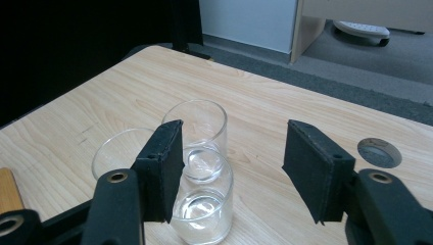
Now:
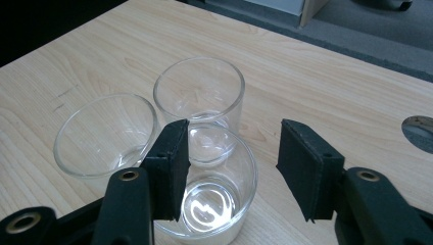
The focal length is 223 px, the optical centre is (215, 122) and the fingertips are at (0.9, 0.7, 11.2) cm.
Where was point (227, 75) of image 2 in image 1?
[217, 111]
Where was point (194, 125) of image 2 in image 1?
[191, 148]
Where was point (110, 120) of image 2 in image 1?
[125, 150]
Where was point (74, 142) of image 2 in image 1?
[95, 168]
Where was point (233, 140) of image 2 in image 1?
[222, 161]
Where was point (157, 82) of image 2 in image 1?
[164, 119]
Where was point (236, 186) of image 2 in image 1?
[224, 195]
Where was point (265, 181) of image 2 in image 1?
[249, 193]
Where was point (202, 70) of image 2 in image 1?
[198, 109]
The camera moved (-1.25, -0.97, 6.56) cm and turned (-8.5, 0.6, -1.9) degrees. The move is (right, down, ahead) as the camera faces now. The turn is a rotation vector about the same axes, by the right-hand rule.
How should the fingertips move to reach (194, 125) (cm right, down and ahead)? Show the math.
Match in image 1: (191, 148)
Lens distortion: small
With the camera's turn undone = (191, 148) rotated by (8.5, -0.6, 1.9) degrees = (188, 114)
Shift in y = 114 - 125 = -11 px
Pixels from centre = 114 - 122 = -8 px
Depth = (focal length · move down - pixels from centre · move ahead) / shift = (223 · (-0.97) - (-8) · 6.56) / (-11) = (-216.31 - (-52.48)) / (-11) = -163.83 / (-11) = 14.9 cm
Right of the camera = (x - centre x) · depth / focal length = (194 - 215) · 14.9 / 223 = -1.4 cm
Down from the camera = (y - centre y) · depth / focal length = (125 - 122) · 14.9 / 223 = 0.2 cm
Offset = (right, down, depth) - fingertips = (-1.4, 0.2, 14.9) - (0.9, 0.7, 11.2) = (-2.3, -0.5, 3.7) cm
If I closed now, would that point be between the fingertips? no
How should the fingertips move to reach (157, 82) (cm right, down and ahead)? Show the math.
Match in image 1: (164, 119)
Lens distortion: small
With the camera's turn undone = (164, 119) rotated by (8.5, -0.6, 1.9) degrees = (161, 84)
Shift in x = 161 - 157 = 4 px, too small to triangulate
Depth by eye ≈ 18.4 cm
Right of the camera = (x - centre x) · depth / focal length = (157 - 215) · 18.4 / 223 = -4.8 cm
Down from the camera = (y - centre y) · depth / focal length = (82 - 122) · 18.4 / 223 = -3.3 cm
Offset = (right, down, depth) - fingertips = (-4.8, -3.3, 18.4) - (0.9, 0.7, 11.2) = (-5.7, -4.0, 7.2) cm
If I closed now, would that point be between the fingertips? no
